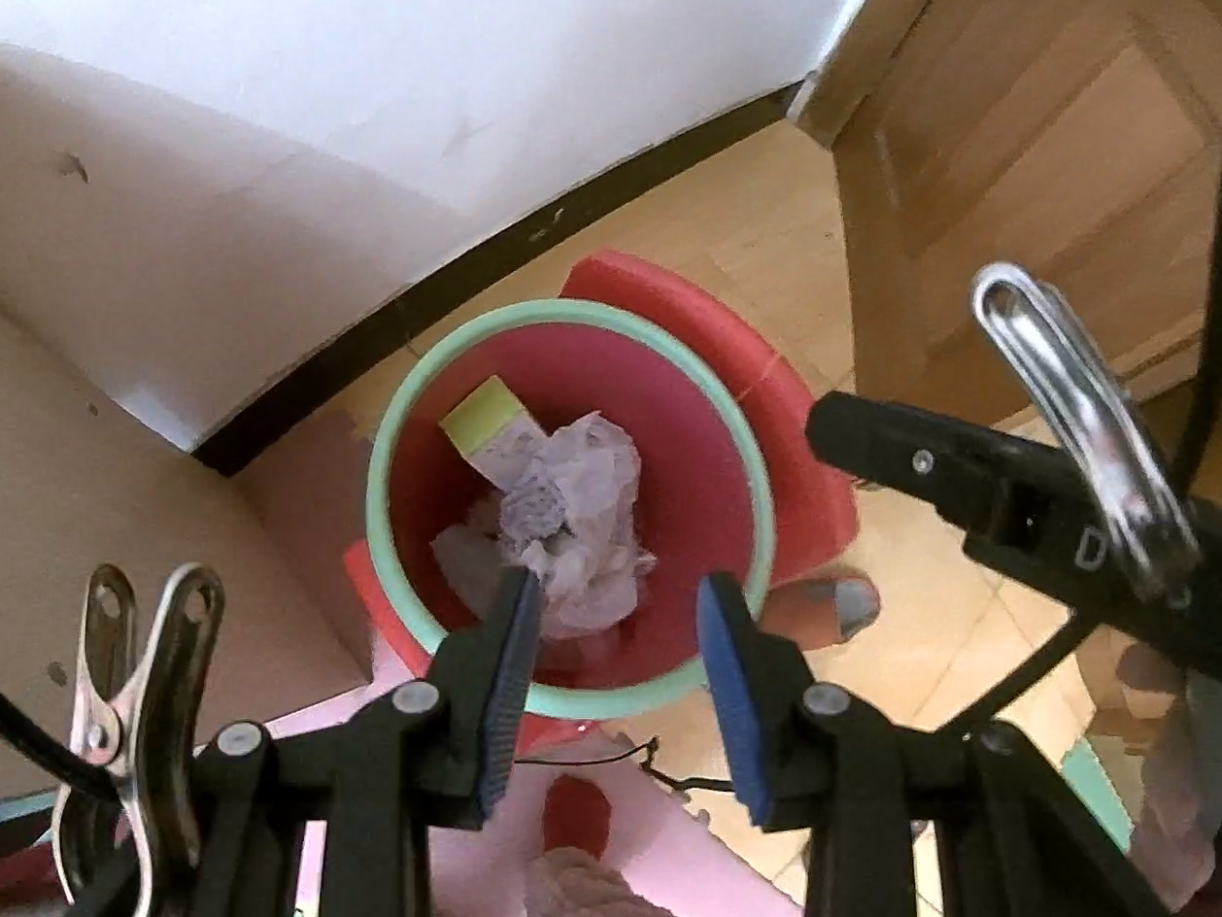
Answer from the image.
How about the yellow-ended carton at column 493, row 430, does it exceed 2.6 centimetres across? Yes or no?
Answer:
yes
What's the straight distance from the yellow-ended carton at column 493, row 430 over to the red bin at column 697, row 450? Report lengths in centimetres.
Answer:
14.0
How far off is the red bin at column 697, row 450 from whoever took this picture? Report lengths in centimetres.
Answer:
41.0
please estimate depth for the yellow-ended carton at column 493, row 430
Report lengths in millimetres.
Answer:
368
